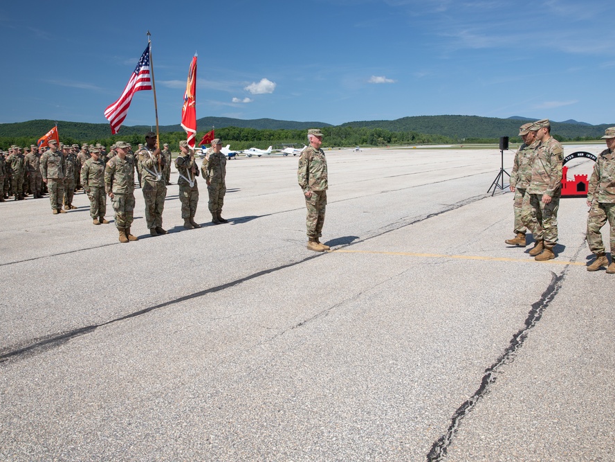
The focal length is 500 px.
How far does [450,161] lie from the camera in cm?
4274

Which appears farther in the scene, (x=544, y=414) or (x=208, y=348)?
(x=208, y=348)

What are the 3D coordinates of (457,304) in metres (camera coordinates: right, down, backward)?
(1.66, 0.81, -5.53)

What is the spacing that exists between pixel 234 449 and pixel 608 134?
640cm

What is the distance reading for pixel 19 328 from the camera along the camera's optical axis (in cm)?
501

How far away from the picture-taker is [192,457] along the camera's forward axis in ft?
9.62

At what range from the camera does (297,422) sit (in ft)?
10.7

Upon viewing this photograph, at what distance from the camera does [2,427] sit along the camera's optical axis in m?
3.27

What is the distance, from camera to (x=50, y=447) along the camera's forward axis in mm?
3046

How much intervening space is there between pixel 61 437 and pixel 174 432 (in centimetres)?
71

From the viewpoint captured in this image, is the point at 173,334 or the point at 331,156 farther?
the point at 331,156

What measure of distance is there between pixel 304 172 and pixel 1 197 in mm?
14672

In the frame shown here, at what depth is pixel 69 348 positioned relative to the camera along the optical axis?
452cm

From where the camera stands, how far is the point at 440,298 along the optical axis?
577 centimetres

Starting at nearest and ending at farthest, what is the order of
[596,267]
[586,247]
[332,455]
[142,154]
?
[332,455] → [596,267] → [586,247] → [142,154]

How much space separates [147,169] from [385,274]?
5.72 meters

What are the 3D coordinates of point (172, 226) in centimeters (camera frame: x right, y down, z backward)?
(-310, -11, -1149)

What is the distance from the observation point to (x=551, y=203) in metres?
7.35

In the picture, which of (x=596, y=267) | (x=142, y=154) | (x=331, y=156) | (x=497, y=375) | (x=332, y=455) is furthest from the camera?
(x=331, y=156)

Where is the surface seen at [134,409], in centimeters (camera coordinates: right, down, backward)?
(-119, 123, -345)

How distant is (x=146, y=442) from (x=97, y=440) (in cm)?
31

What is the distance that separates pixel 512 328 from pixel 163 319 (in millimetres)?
3496

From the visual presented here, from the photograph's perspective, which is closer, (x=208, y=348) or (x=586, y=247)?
(x=208, y=348)
